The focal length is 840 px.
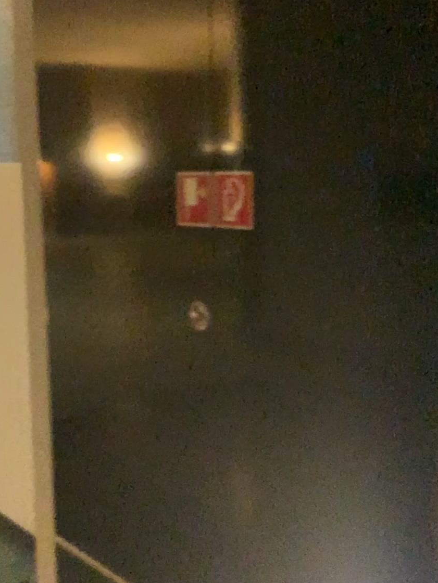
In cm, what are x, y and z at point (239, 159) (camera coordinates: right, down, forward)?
(5, -35, 225)

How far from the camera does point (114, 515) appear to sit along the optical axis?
3028 millimetres

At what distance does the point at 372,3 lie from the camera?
182 cm

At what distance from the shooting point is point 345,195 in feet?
6.42

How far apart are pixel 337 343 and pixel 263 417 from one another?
349 mm

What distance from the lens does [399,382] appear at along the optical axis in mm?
1901

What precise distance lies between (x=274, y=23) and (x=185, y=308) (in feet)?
2.78

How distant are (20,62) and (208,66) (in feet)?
3.77

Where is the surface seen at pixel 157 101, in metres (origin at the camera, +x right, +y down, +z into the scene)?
(-0.18, -0.56, 2.44)

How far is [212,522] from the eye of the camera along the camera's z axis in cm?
249

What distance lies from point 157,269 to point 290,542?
2.90 feet

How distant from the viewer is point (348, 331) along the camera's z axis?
6.56 ft

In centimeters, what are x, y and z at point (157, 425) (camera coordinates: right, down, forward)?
(-19, 42, 265)

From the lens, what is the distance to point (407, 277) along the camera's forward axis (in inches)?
72.6

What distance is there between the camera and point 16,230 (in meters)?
4.11

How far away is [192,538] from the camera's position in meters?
2.60

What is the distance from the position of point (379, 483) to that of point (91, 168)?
57.7 inches
